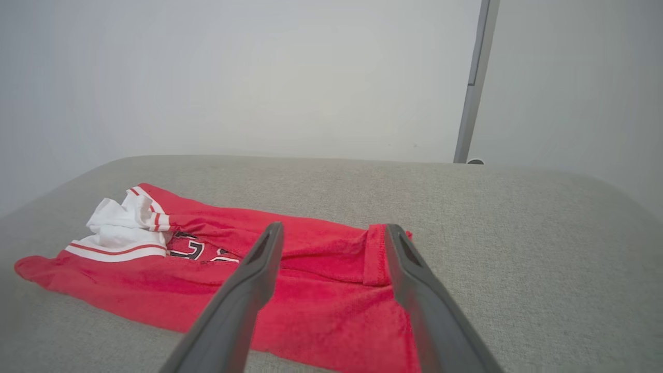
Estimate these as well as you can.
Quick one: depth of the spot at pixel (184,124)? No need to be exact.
Around 78 cm.
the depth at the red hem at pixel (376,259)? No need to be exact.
Around 21 cm.
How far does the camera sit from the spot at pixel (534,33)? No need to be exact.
Around 48 cm.
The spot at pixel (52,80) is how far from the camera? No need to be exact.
Around 79 cm.
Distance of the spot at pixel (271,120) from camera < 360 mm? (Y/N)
N.
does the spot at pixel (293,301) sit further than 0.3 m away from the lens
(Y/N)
N.
